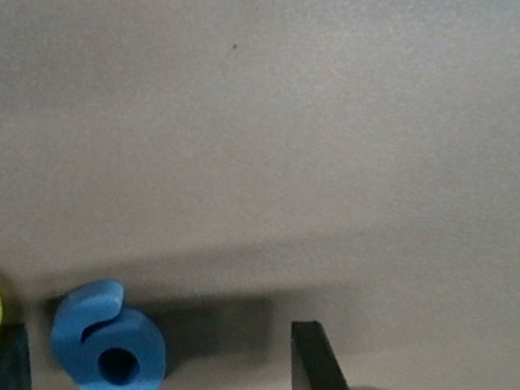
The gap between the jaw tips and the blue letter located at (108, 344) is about 0.016 m.
